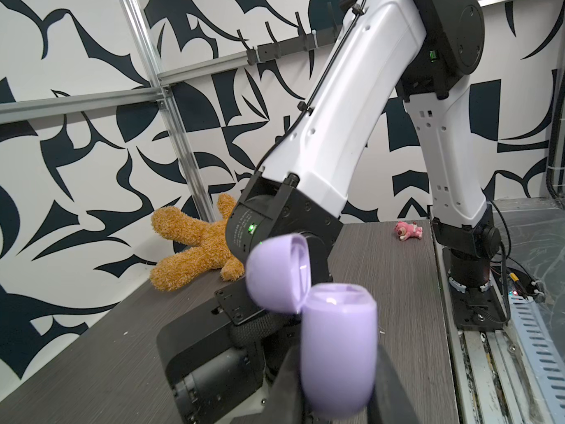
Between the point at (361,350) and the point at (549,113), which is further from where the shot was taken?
point at (549,113)
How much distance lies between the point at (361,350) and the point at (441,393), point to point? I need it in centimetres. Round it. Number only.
36
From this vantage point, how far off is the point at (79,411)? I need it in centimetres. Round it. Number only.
48
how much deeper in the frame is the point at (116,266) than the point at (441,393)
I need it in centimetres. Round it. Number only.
46
